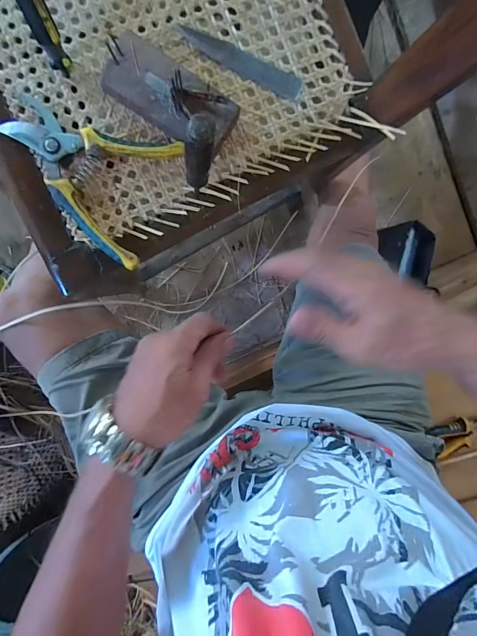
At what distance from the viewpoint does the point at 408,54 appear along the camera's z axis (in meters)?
0.28

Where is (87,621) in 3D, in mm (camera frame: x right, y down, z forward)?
(-116, 233, 253)

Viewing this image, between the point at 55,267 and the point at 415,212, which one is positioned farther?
the point at 415,212

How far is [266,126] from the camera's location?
0.35 meters

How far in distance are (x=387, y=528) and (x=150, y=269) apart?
0.55 meters

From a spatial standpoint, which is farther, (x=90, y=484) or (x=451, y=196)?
(x=451, y=196)

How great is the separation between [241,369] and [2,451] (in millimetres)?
576

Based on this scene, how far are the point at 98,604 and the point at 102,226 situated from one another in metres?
0.34

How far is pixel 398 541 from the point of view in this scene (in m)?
0.24

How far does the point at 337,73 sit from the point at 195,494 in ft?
1.55

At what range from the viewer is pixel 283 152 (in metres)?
0.36

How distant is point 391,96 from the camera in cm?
31.0

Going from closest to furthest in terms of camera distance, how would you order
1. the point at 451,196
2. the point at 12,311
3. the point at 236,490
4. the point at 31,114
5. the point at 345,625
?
the point at 345,625 < the point at 236,490 < the point at 31,114 < the point at 12,311 < the point at 451,196

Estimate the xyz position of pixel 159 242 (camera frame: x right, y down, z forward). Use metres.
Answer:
(-0.086, -0.082, 0.359)

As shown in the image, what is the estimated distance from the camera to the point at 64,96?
337mm

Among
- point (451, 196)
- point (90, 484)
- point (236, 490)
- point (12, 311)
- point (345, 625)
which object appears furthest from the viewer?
point (451, 196)

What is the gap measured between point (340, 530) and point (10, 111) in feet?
1.58

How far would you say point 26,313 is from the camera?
41.8cm

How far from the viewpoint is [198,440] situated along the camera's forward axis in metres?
0.41

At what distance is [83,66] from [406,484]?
498 millimetres

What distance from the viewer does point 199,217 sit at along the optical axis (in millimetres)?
358

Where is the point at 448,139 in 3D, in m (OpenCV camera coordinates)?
(0.494, -0.421, 0.779)

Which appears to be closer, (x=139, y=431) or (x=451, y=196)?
(x=139, y=431)
